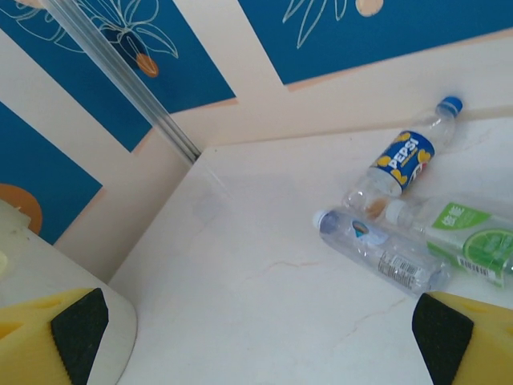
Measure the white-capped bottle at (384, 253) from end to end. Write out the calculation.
Actual span ≈ 17.7 cm
Endpoints: (316, 215), (443, 286)
Span in pixels = √((443 − 316)² + (286 − 215)²) = 145 px
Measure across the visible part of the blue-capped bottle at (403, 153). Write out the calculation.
Actual span ≈ 5.4 cm
Endpoints: (392, 142), (421, 170)
Span in pixels = √((421 − 392)² + (170 − 142)²) = 40 px
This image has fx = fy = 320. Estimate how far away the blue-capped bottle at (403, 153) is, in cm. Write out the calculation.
Depth = focal length × actual span / span in pixels = 320 × 5.4 / 40 = 43.2 cm
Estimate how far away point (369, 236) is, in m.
0.390
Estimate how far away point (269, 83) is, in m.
0.605
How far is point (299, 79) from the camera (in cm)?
56.6
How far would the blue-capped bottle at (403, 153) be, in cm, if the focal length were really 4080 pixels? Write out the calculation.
Depth = focal length × actual span / span in pixels = 4080 × 5.4 / 40 = 550.8 cm
